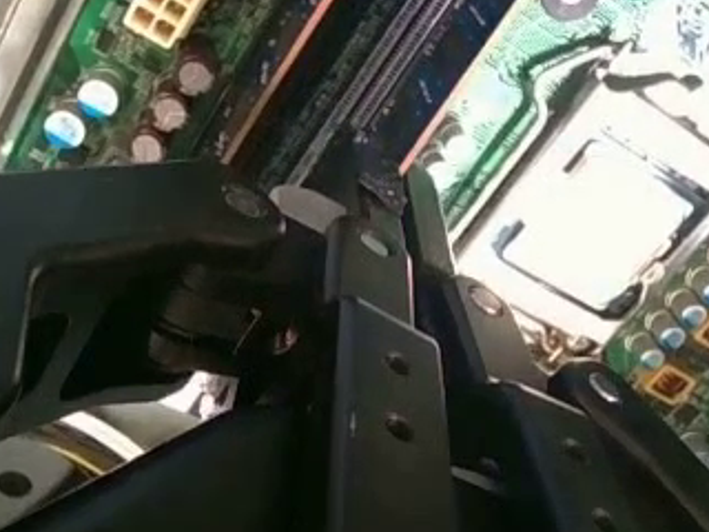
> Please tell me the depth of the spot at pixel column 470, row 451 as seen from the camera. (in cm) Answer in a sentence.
From where the picture was taken, the spot at pixel column 470, row 451 is about 10.2 cm away.
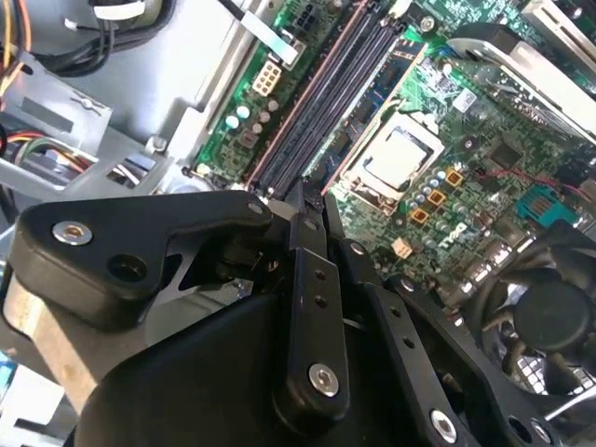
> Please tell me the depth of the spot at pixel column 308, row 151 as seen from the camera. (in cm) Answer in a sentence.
From where the picture was taken, the spot at pixel column 308, row 151 is about 25.4 cm away.
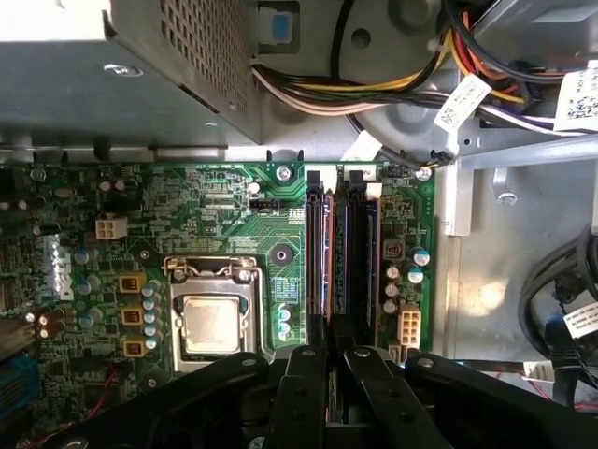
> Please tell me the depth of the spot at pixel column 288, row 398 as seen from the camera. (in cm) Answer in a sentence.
From where the picture was taken, the spot at pixel column 288, row 398 is about 8.8 cm away.
